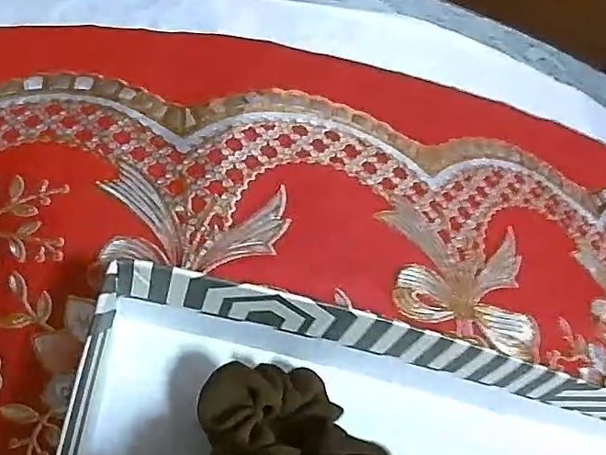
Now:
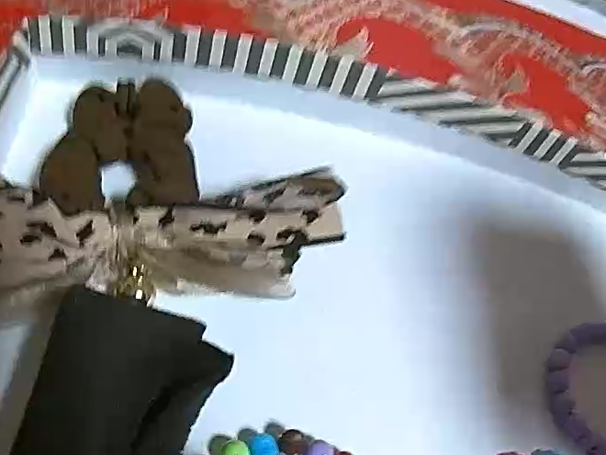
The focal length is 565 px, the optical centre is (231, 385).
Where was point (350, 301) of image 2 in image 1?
out of view
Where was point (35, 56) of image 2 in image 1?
[123, 300]
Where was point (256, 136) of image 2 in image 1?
[408, 440]
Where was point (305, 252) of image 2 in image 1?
out of view
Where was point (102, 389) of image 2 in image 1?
out of view
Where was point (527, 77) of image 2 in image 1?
out of view
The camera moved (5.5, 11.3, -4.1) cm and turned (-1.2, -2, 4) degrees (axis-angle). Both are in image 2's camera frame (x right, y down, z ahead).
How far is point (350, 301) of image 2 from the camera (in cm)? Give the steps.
Same point in image 1: out of view, so can't triangulate
Estimated depth: about 20.0 cm
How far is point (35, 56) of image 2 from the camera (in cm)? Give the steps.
Same point in image 1: (123, 300)
Lens distortion: too large to triangulate
Estimated depth: about 19.7 cm
